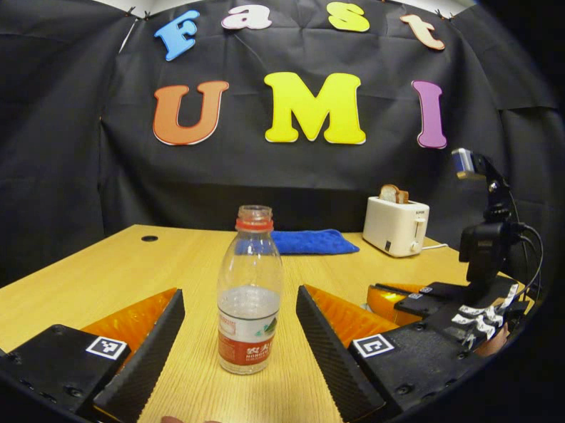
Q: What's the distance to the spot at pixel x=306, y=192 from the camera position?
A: It's roughly 72.3cm from the lens.
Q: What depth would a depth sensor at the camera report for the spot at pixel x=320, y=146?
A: About 70.1cm.
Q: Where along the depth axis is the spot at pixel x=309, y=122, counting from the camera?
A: The camera is 68.5cm from the spot at pixel x=309, y=122.
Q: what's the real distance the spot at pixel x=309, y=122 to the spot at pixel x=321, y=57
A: 32.1cm or so.
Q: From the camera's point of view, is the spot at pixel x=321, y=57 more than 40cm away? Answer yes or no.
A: Yes
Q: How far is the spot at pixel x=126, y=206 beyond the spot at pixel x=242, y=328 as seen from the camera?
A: Something like 59.1cm.
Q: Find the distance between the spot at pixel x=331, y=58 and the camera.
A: Its depth is about 65.5cm.
